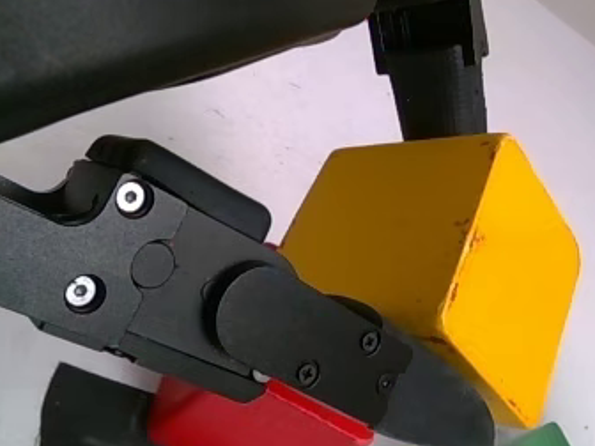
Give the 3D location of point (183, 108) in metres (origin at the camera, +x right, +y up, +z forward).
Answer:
(-0.043, 0.044, 0.262)

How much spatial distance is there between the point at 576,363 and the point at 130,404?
0.822 ft

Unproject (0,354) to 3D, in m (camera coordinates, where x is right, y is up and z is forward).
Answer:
(-0.075, -0.033, 0.181)

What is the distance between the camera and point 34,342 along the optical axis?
0.617 feet

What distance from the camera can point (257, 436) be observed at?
0.184 metres

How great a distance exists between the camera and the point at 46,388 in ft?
0.606

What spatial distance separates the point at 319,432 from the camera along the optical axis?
18.0cm

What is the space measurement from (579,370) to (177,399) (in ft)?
0.821

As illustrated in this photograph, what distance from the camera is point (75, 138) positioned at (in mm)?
227

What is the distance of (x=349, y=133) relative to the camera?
1.036ft

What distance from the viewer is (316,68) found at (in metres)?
0.326

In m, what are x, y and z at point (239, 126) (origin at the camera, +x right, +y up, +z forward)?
(-0.023, 0.039, 0.276)

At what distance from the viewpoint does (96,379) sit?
0.635 feet

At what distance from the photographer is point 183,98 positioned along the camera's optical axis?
0.870ft
